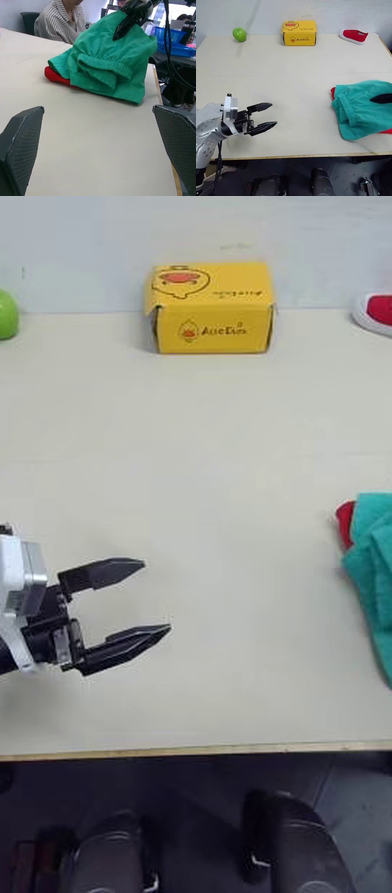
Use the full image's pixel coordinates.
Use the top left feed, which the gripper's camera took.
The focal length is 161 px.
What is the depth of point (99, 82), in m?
0.368
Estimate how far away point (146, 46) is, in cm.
35.5
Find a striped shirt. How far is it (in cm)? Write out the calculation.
Pixel: (59, 20)
Opposite edges: (34, 22), (85, 22)
Apparent size = 85 - 34 = 51 px
Actual size: about 32.8 cm
Distance = focal length * actual size / apparent size = 161 * 32.8 / 51 = 103.5 cm
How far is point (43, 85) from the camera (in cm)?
36.3
